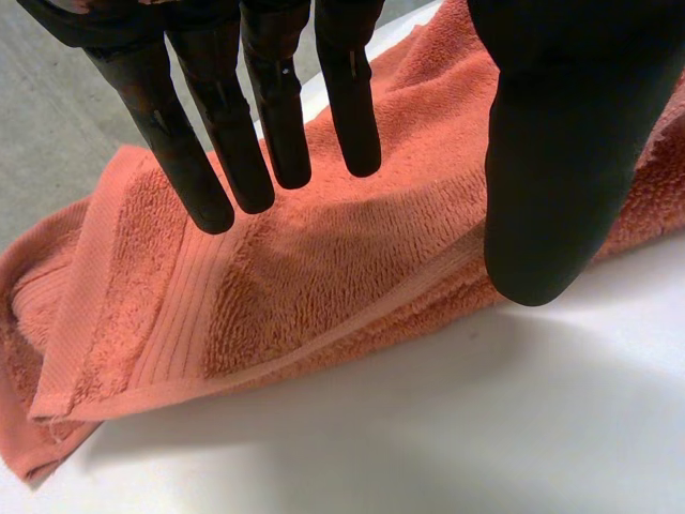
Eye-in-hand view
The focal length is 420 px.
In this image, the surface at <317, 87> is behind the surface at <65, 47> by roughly twenty centimetres.
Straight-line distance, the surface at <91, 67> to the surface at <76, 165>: thirteen centimetres.
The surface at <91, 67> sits fifty-five centimetres from the camera.
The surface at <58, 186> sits fifty-three centimetres from the camera.
